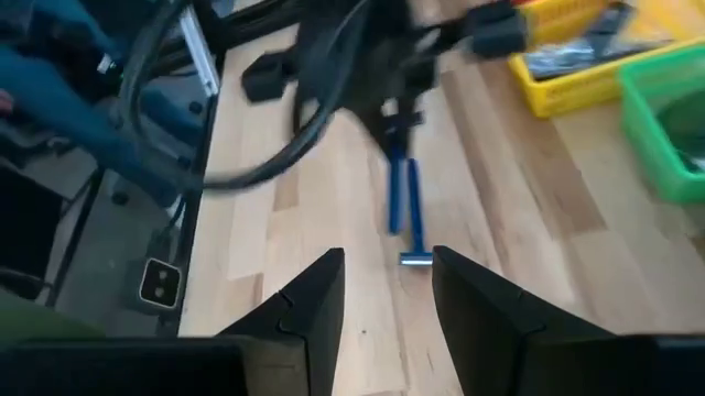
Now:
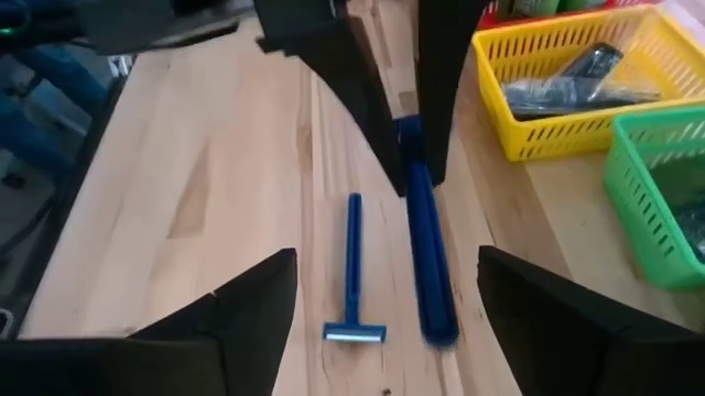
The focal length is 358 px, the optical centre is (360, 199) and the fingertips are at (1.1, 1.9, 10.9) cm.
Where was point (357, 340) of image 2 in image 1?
[424, 264]
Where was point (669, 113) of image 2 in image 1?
[670, 56]
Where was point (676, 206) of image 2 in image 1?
[682, 133]
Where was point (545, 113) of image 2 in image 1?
[563, 73]
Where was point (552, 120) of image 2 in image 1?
[568, 77]
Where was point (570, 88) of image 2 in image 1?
[585, 47]
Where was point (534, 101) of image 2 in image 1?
[553, 64]
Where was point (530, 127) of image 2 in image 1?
[548, 86]
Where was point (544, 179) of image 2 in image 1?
[569, 128]
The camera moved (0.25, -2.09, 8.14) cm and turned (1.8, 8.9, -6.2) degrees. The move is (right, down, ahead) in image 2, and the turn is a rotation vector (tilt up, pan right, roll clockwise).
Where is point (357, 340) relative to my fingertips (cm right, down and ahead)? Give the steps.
Same point in image 1: (424, 264)
Lens distortion: small
Corrected for the turn = (424, 264) rotated by (-1.8, -8.9, 6.2) degrees = (360, 278)
Disparity in y = 278 − 340 = -62 px
Pixels from centre = 278 − 199 = 79 px
Depth = (focal length × move down − pixels from centre × move ahead) / disparity = (358 × (-2.09) − 79 × 8.14) / (-62) = (-748.22 − 643.06) / (-62) = -1391.28 / (-62) = 22.4 cm
Right of the camera = (x − centre x) × depth / focal length = (357 − 360) × 22.4 / 358 = -0.2 cm
Down from the camera = (y − centre y) × depth / focal length = (340 − 199) × 22.4 / 358 = 8.8 cm
From the fingertips = (right, down, depth) − fingertips = (-0.2, 8.8, 22.4) − (1.1, 1.9, 10.9) = (-1.3, 6.9, 11.5) cm
Between the fingers? no
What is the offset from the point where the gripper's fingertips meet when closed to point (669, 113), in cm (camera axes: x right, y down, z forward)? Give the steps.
Same point in image 1: (670, 56)
Lens distortion: small
Corrected for the turn = (670, 56) rotated by (-1.8, -8.9, 6.2) degrees = (592, 111)
Disparity in x = 592 − 669 = -77 px
Pixels from centre = 592 − 360 = 232 px
Depth = (focal length × move right − pixels from centre × move ahead) / disparity = (358 × 0.25 − 232 × 8.14) / (-77) = (89.5 − 1888.48) / (-77) = -1798.98 / (-77) = 23.4 cm
Right of the camera ≈ 20.5 cm
Down from the camera ≈ -5.7 cm
From the fingertips = (right, down, depth) − fingertips = (20.5, -5.7, 23.4) − (1.1, 1.9, 10.9) = (19.4, -7.6, 12.5) cm
Between the fingers? no
